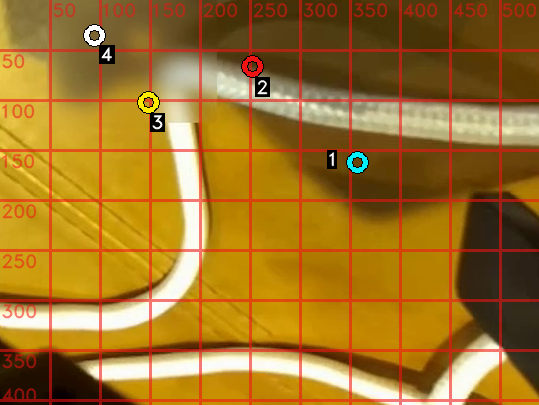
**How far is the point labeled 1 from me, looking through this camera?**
199 mm

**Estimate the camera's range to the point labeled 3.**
197 mm

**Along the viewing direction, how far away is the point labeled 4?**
187 mm

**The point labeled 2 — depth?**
186 mm

